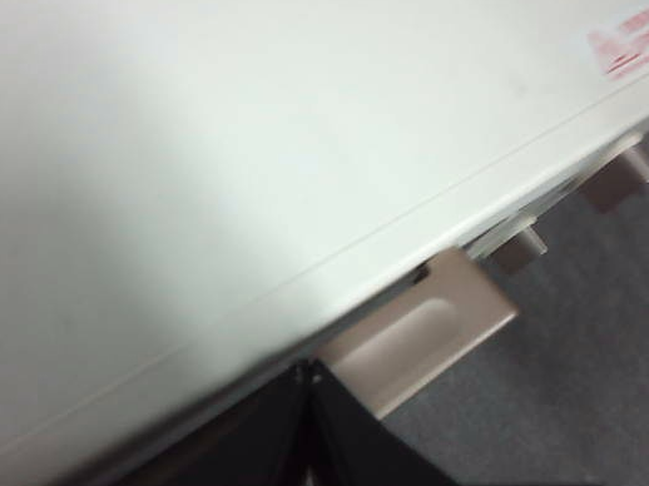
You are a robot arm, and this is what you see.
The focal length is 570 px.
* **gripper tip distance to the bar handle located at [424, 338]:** 4 cm
